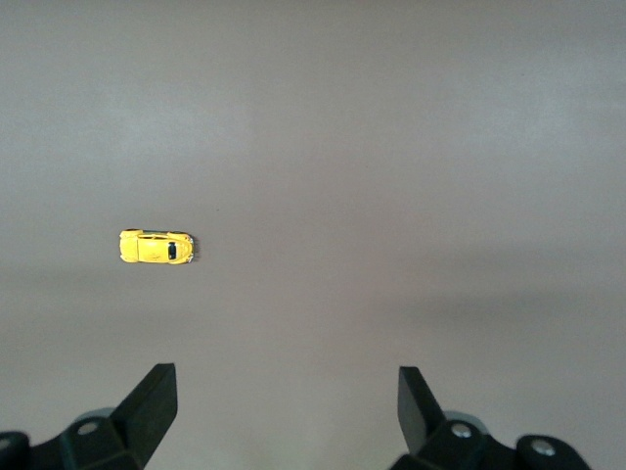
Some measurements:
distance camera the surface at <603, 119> roughly 0.514 m
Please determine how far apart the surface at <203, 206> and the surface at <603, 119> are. roughly 0.571 m
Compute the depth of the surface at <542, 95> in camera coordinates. roughly 0.512 m
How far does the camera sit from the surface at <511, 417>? roughly 0.587 m
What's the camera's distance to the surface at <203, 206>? roughly 0.555 m
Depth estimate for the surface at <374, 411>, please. roughly 0.598 m
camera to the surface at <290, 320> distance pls roughly 0.579 m
